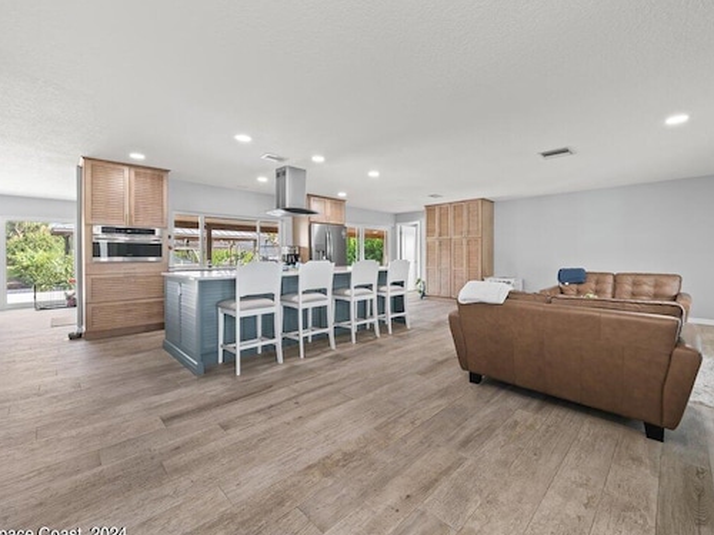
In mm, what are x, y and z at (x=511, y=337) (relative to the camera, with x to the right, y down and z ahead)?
(1239, 545, 2475)

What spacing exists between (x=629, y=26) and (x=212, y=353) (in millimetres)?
4354

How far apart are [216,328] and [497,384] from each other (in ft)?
9.58

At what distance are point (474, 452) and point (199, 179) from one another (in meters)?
6.19

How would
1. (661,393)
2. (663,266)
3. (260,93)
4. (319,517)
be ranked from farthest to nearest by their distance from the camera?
(663,266) → (260,93) → (661,393) → (319,517)

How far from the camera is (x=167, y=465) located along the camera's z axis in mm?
1935

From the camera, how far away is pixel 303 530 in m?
1.45

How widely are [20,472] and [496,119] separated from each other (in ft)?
13.8

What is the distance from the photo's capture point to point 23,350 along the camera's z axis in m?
4.38

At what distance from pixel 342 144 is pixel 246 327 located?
245 centimetres

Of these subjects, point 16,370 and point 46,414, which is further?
point 16,370

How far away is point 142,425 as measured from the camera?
2383 millimetres

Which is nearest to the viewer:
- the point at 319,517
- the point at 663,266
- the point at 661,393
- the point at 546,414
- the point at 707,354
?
the point at 319,517

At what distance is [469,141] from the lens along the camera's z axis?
12.1 feet

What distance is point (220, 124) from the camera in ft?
11.4

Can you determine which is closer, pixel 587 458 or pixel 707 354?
pixel 587 458

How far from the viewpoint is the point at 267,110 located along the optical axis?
10.0ft

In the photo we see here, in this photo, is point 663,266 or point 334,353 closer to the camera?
point 334,353

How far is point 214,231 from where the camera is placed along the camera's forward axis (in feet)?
22.8

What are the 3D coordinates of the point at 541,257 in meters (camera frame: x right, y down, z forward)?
(4.22, -0.24, 6.96)

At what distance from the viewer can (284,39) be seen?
2.02 m

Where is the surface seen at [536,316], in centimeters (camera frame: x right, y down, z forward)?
(134, 36, 231)

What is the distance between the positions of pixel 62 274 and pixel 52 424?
25.6ft
